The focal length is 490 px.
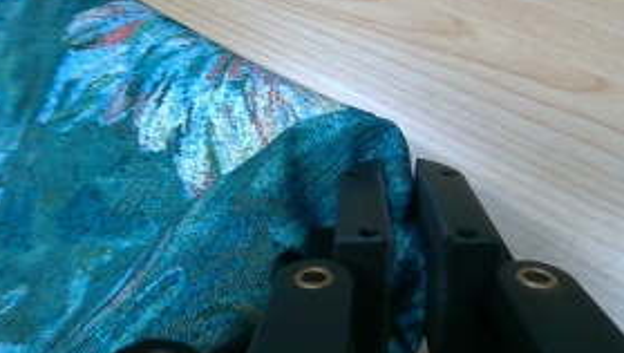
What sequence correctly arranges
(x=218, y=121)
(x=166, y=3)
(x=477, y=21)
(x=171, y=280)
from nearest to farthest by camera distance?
1. (x=171, y=280)
2. (x=218, y=121)
3. (x=477, y=21)
4. (x=166, y=3)

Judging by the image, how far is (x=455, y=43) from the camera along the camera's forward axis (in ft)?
0.529

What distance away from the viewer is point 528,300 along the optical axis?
0.215 ft

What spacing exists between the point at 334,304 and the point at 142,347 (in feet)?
0.083

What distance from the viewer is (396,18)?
17.2 cm

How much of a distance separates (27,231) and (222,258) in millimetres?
88

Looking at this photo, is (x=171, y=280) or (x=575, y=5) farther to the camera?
(x=575, y=5)

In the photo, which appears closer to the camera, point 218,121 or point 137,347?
point 137,347

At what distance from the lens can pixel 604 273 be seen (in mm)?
120

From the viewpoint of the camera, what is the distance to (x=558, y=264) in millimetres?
123

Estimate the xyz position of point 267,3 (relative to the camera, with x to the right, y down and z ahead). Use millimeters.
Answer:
(-17, -67, 189)

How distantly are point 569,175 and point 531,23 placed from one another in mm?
57

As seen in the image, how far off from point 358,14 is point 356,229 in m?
0.119

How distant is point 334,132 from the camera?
0.336 feet

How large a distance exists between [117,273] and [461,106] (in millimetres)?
109

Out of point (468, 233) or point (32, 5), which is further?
point (32, 5)

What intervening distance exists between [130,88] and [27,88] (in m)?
0.045

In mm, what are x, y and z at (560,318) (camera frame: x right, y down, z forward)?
(33, 19, 61)

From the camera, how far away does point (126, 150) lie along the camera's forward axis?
0.151m

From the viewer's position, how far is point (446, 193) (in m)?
0.090

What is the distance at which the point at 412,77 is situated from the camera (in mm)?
159

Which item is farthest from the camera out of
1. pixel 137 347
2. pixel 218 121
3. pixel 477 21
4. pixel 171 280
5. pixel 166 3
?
pixel 166 3

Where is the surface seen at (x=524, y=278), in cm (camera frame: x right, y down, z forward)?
(3.2, 1.5, 7.1)
